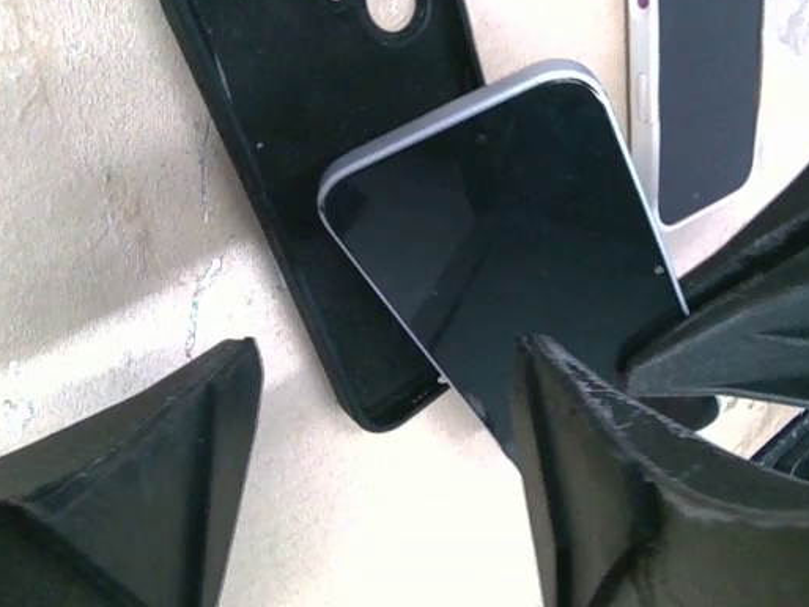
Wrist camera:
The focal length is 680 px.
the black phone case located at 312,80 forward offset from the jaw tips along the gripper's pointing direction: 2.4 in.
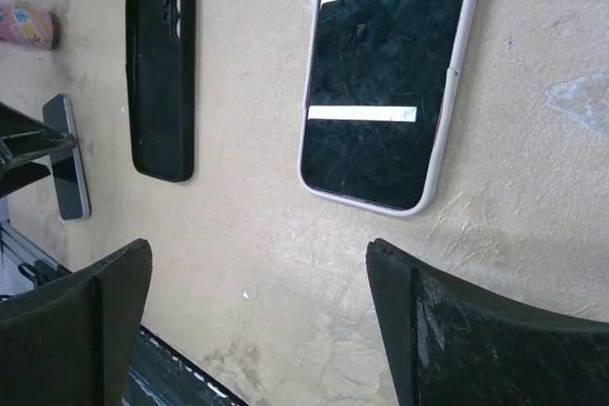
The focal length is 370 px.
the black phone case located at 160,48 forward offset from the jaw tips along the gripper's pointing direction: 7.9 in.
